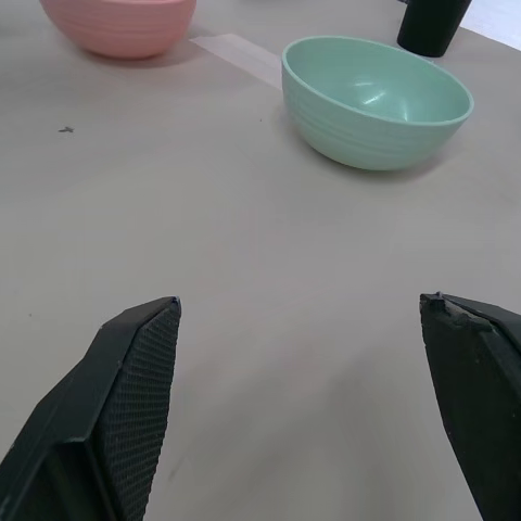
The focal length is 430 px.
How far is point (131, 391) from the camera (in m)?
0.070
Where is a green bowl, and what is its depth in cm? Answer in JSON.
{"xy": [370, 103], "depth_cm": 33.8}
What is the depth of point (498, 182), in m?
0.318
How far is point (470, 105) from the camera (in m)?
0.272
